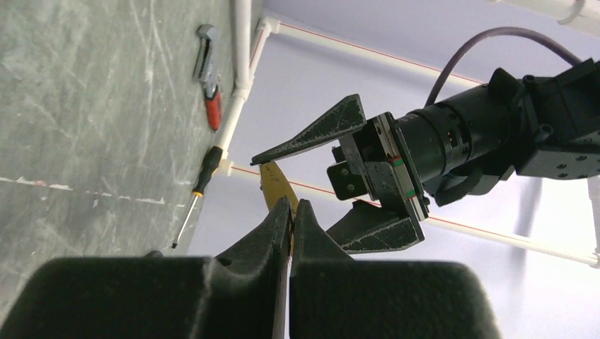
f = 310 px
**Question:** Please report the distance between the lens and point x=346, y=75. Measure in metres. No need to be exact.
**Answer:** approximately 0.81 m

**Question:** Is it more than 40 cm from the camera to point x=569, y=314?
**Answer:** yes

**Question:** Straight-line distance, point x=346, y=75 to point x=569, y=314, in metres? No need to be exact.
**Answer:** approximately 0.83 m

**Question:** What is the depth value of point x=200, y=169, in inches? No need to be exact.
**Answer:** approximately 23 in

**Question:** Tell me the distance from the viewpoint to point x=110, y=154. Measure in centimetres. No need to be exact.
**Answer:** approximately 25 cm

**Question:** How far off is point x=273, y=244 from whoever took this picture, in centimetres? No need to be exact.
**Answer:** approximately 9 cm

